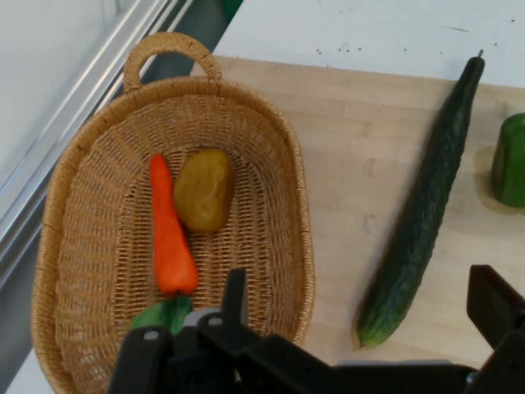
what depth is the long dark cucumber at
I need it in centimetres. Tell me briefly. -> Estimated at 44.5 cm.
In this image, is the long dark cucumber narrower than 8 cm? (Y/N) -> Y
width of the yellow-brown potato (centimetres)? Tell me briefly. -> Close to 6.2 cm.
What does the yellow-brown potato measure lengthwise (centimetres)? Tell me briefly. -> My estimate is 8.8 cm.
